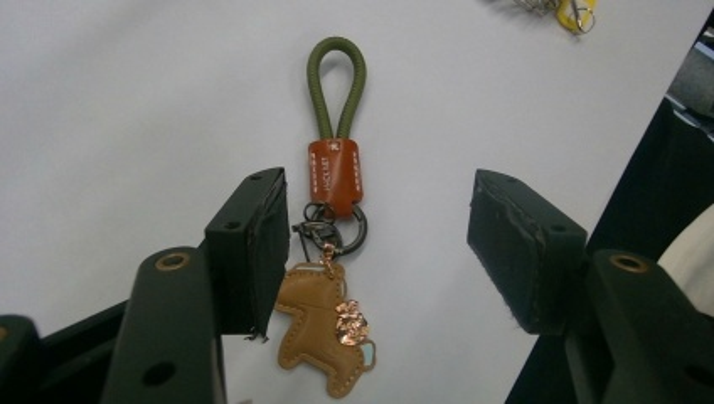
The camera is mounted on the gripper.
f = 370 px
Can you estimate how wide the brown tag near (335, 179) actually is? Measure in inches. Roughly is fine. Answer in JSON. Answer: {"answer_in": 1}
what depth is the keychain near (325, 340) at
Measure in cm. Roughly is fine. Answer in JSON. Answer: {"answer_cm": 16}
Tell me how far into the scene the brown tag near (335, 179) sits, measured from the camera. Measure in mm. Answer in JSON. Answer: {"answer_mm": 178}
